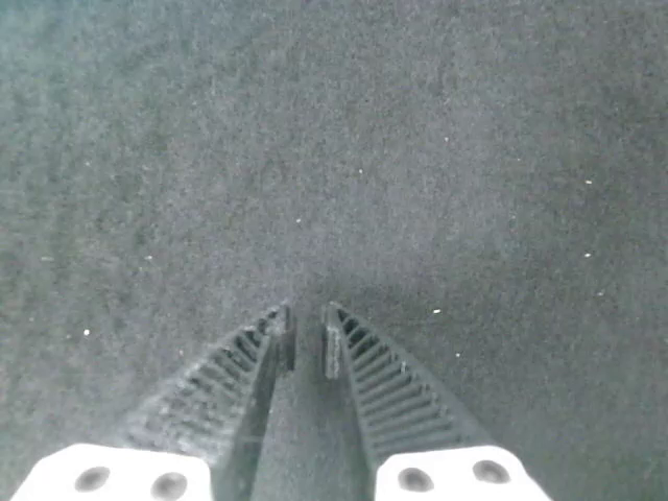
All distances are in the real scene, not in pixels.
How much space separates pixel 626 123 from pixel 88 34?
17.1 cm

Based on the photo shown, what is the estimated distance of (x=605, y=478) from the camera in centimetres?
14.0

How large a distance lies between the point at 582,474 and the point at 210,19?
17.9cm

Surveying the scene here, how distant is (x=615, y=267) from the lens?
0.146 metres

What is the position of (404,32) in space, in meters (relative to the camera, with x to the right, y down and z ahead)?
(0.019, -0.069, 0.150)

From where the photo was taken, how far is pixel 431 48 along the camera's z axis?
150 mm

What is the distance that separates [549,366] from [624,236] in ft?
0.154

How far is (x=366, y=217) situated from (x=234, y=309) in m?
0.048

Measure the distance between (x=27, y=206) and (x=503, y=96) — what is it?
149 mm

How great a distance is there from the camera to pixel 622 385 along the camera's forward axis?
142 millimetres

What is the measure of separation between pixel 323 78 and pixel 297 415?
0.103m

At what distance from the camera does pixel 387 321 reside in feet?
0.464

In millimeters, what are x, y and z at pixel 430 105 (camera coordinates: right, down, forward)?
(27, -46, 148)

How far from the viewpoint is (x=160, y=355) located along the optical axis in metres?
0.132

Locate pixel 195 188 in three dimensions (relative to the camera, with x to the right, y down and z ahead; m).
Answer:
(-0.045, -0.019, 0.143)

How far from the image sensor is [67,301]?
138 millimetres

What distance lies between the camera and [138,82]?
14.5cm

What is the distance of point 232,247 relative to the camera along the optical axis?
0.464ft
